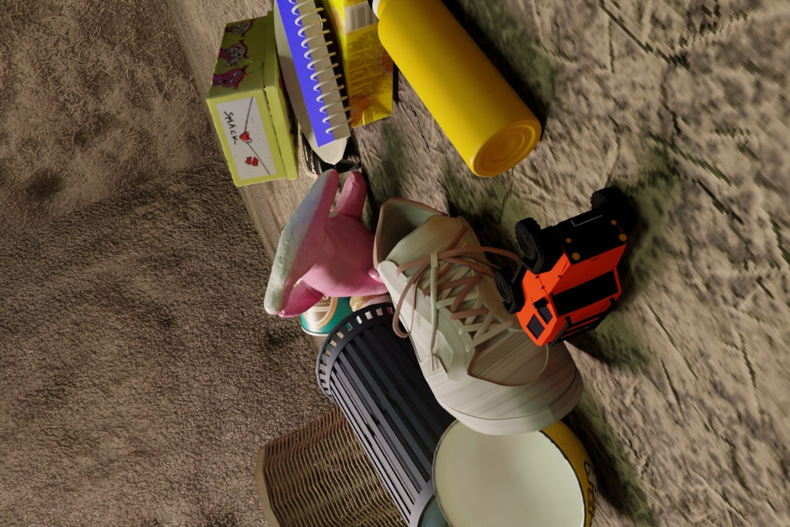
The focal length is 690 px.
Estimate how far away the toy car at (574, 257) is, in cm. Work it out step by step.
Edge pixels: (494, 278), (637, 221)
Real size ≈ 7.8 cm
Size in pixels = √((637 − 494)² + (278 − 221)²) = 154 px
Distance from the camera = focal length × real size / size in pixels = 690 × 7.8 / 154 = 34.9 cm
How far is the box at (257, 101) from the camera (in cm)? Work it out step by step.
Edge pixels: (230, 22), (263, 182)
Real size ≈ 19.5 cm
Size in pixels = √((263 − 230)² + (182 − 22)²) = 163 px
Distance from the camera = focal length × real size / size in pixels = 690 × 19.5 / 163 = 82.5 cm
